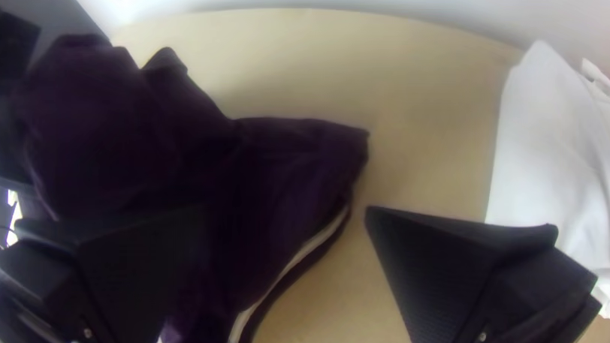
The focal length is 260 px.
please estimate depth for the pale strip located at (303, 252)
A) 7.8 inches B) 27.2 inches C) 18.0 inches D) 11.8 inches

A

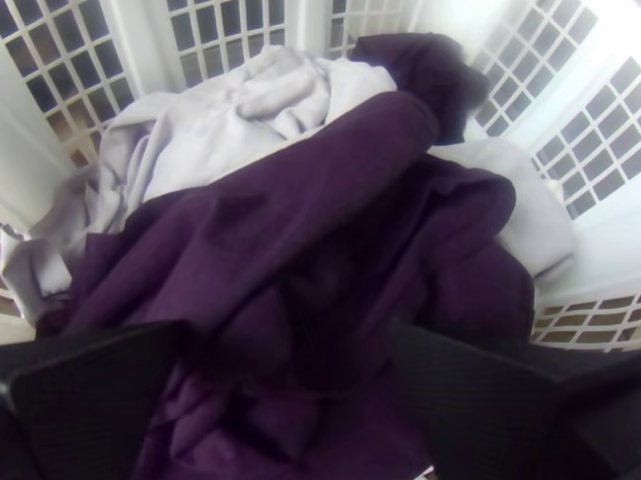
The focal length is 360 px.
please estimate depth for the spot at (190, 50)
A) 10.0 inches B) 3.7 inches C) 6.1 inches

A

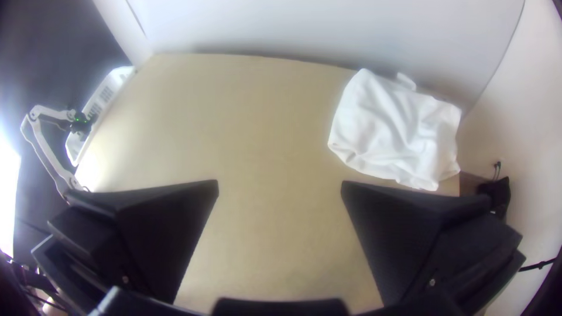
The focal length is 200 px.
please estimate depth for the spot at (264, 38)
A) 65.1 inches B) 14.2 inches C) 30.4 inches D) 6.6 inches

C

